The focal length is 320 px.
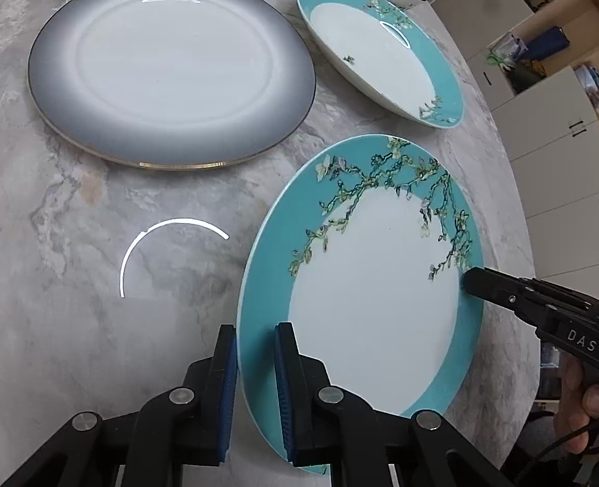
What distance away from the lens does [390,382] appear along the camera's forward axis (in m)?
0.162

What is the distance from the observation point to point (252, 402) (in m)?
0.114

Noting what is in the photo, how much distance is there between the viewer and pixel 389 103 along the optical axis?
0.227 metres

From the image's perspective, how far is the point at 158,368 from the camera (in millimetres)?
138

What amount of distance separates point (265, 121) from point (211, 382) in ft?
0.531

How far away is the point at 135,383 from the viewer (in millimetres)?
131

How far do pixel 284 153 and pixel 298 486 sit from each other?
0.213 m

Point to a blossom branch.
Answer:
[391, 172]

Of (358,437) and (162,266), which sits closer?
(358,437)

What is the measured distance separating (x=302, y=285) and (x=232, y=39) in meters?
0.198

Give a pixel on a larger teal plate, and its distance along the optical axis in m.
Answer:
(379,45), 0.296 m

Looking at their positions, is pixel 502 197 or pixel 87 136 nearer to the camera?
pixel 87 136

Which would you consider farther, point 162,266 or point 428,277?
point 428,277

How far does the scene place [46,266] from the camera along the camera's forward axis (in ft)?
0.401

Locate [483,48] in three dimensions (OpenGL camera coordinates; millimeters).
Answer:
(1640, 1644, -2012)

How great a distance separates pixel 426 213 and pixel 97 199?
193 millimetres

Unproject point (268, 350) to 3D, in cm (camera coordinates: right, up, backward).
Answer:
(-1.2, -4.3, -12.2)

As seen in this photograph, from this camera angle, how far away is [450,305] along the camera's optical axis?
198mm

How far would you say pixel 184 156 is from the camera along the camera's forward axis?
15.9 centimetres
